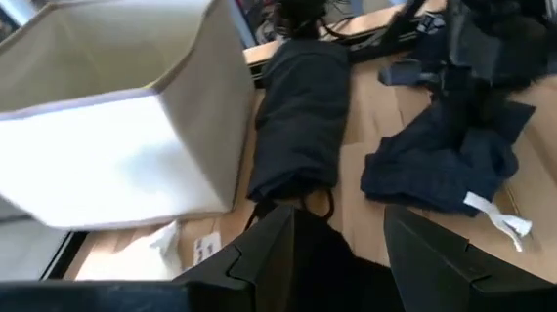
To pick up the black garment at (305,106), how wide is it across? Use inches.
5.4 inches

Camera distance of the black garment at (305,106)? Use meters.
0.455 meters

